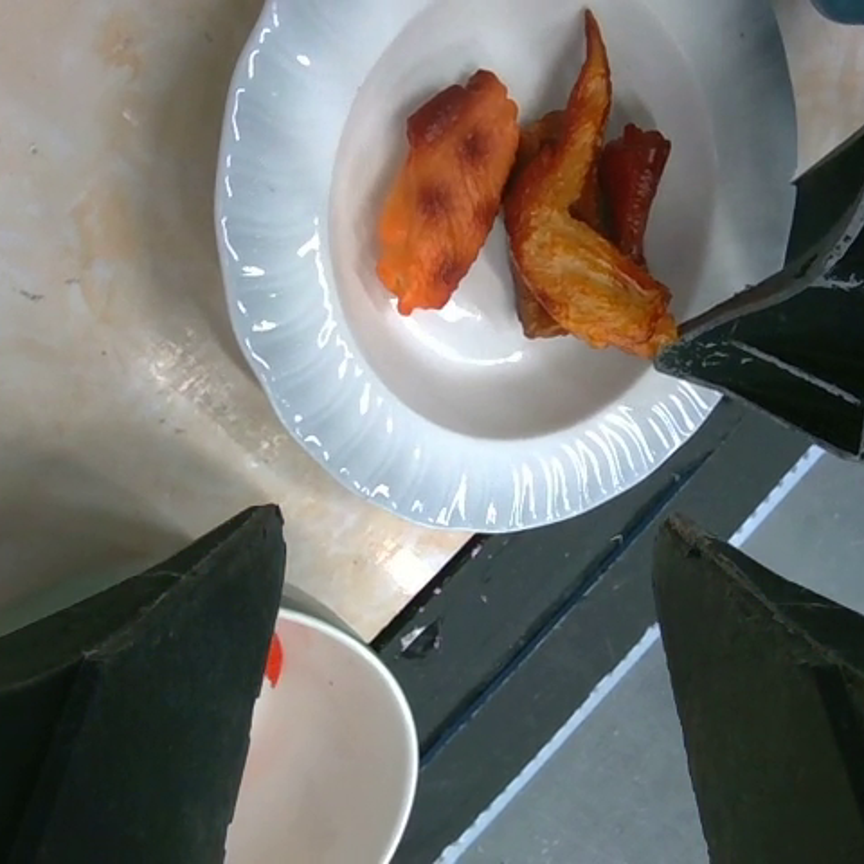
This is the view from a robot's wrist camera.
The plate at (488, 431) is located 0.121 meters from the end effector's fingertips.
